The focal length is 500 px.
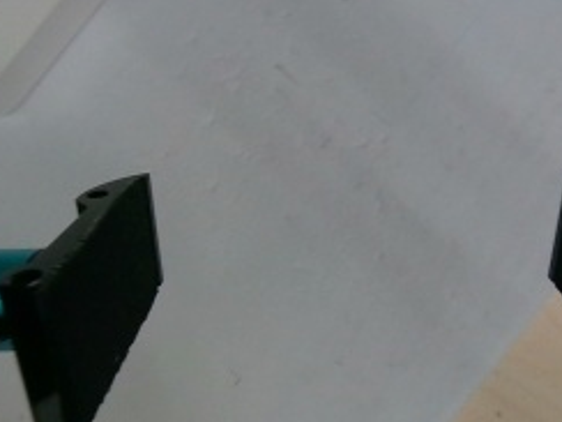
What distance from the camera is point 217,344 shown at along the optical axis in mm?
258

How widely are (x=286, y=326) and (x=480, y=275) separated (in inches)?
4.08

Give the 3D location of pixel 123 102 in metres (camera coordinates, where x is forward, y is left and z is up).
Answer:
(0.252, 0.078, 0.054)

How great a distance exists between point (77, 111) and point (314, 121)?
11.8 cm

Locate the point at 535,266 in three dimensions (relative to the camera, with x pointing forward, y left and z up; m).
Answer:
(0.256, -0.133, -0.029)

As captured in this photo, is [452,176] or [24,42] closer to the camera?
[24,42]

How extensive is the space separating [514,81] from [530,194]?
0.194 ft

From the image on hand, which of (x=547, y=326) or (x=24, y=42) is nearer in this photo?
(x=24, y=42)

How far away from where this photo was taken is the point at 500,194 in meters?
0.254

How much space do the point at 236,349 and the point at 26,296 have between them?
0.202 m

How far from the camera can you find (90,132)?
25.2 cm

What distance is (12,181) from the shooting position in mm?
254

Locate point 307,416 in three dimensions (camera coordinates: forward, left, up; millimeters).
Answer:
(260, -14, -106)

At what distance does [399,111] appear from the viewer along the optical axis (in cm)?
25.2

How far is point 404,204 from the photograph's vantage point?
0.835 feet

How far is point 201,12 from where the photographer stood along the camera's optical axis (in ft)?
0.820

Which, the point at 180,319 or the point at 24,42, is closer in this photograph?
the point at 24,42

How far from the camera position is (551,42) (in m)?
0.251

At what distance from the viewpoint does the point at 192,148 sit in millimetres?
253

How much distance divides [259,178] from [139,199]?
0.519 ft

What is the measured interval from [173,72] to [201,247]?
89 millimetres
